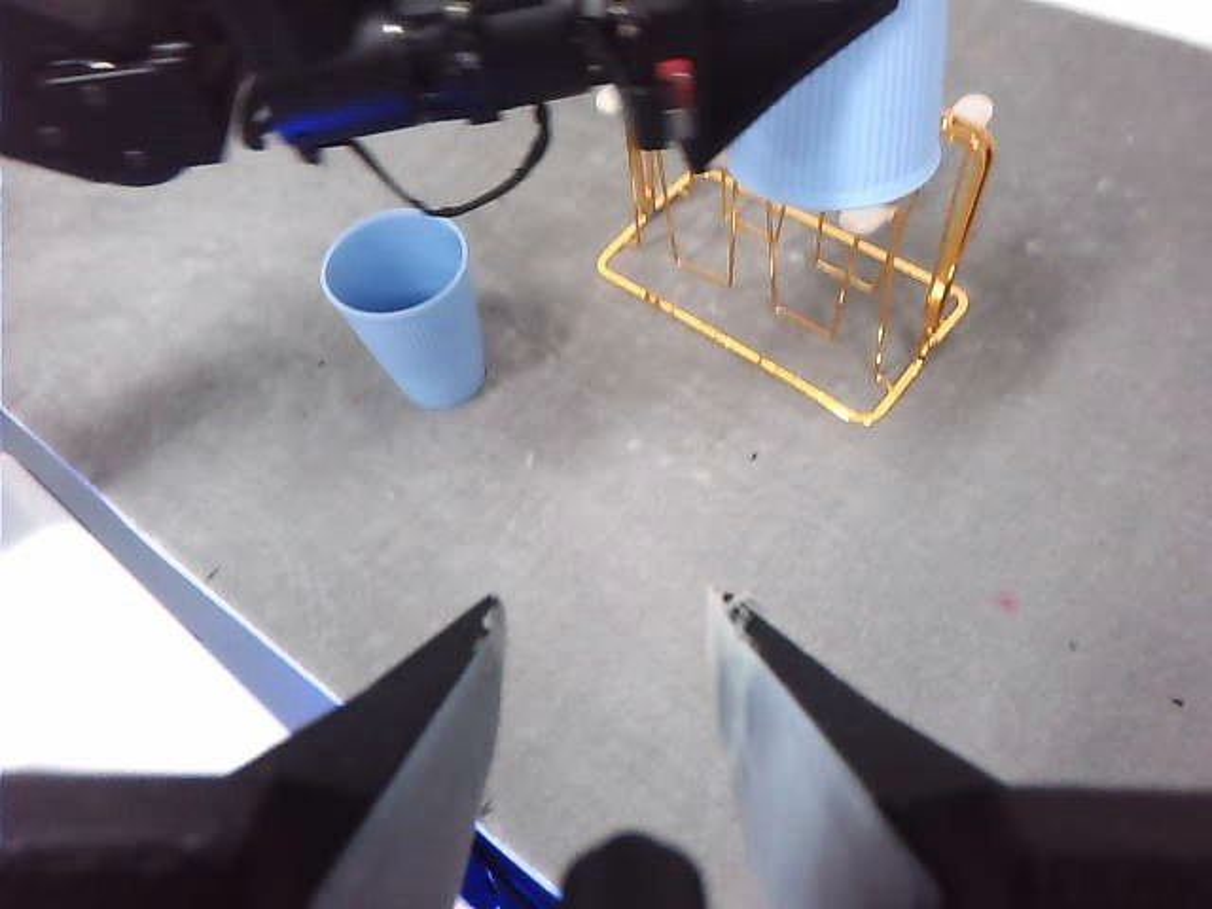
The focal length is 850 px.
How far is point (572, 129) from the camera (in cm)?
68.5
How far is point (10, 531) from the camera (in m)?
0.53
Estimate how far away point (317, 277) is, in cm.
62.4
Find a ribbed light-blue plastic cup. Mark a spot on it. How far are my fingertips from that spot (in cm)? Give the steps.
Where the fingertips would meet: at (620, 616), depth ~ 13.4 cm
Ribbed light-blue plastic cup: at (392, 275), depth ~ 53.0 cm
Ahead = object depth - fingertip depth = 53.0 - 13.4 = 39.6 cm
Right of the fingertips ~ -14.1 cm
Down from the fingertips ~ -13.5 cm
Total distance = sqrt(ahead**2 + right**2 + down**2) = sqrt(39.6**2 + (-14.1)**2 + (-13.5)**2) = 44.1 cm
